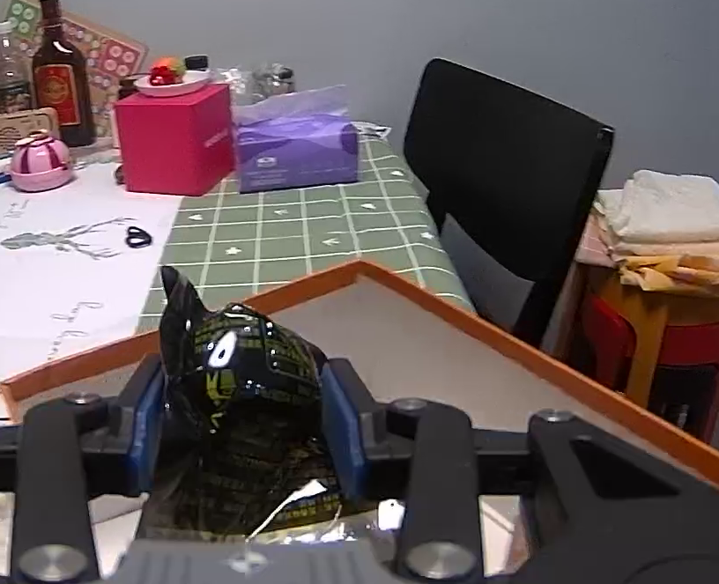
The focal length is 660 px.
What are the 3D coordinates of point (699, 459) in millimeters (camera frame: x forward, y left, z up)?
(234, -137, -69)

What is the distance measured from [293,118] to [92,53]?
0.433 m

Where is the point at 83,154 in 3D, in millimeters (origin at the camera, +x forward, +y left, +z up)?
(952, 429, 211)

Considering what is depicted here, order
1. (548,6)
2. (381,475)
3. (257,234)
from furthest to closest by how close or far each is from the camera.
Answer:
(548,6)
(257,234)
(381,475)

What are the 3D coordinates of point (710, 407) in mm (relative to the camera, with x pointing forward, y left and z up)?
(985, -591, -204)

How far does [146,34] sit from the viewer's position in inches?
38.14

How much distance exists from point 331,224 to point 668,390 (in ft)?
2.063

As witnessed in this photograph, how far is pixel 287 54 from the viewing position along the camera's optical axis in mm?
1012

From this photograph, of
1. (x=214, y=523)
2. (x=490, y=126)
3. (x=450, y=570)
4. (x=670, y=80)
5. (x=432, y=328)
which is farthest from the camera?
(x=670, y=80)

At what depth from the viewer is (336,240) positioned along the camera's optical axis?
0.669 m

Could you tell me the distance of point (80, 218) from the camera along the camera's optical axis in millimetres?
731

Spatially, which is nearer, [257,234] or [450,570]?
[450,570]

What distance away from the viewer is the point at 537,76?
1073 millimetres

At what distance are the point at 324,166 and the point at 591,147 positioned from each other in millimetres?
336

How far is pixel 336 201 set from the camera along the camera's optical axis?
29.95 inches

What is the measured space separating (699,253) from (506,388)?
69.2cm

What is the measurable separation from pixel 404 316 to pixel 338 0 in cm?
77.7

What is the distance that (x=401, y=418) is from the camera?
3.97 inches

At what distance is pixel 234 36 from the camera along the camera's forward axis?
98.8 cm

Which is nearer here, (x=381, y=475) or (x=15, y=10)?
(x=381, y=475)

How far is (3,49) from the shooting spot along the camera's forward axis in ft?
3.034

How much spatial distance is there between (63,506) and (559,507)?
0.057 m

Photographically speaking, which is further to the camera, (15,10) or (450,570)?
(15,10)
